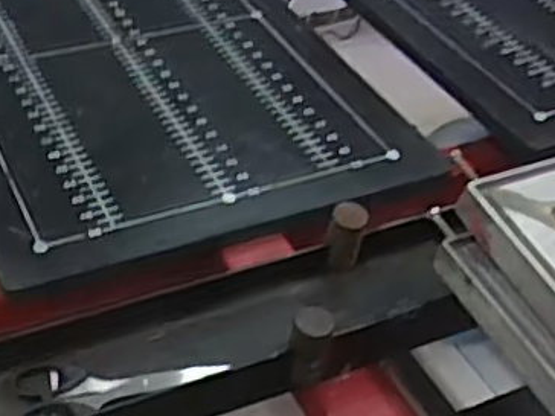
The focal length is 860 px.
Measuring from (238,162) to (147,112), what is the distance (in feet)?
0.345

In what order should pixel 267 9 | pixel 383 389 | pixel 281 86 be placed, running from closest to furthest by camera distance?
1. pixel 383 389
2. pixel 281 86
3. pixel 267 9

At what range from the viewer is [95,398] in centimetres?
53.4

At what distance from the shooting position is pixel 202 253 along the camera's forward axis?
0.668 meters

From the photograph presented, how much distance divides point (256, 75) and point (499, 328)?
1.277 ft

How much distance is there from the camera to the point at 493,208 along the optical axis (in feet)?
1.813

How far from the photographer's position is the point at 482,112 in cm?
88.4

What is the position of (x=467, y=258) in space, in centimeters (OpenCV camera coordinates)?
(11.9, 3.2, 57.6)

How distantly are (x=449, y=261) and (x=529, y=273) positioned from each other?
6.3cm

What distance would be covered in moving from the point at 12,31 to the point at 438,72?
43.9 centimetres

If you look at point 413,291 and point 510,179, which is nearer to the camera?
point 510,179

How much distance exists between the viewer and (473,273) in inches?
22.47

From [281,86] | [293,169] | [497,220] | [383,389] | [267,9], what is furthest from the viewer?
[267,9]

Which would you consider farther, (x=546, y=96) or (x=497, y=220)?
(x=546, y=96)

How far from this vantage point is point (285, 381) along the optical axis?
56.2 centimetres

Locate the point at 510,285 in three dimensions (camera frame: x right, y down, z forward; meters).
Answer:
(0.138, 0.047, 0.548)

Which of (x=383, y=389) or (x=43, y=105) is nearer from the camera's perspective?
(x=383, y=389)

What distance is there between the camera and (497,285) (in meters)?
0.559

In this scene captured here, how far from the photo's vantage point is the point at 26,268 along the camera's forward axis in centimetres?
62.4

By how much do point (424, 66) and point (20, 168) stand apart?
1.451ft

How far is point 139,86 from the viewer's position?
0.808 m

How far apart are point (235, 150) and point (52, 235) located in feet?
0.620

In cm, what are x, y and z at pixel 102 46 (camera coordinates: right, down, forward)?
(-17.6, -16.4, 85.2)
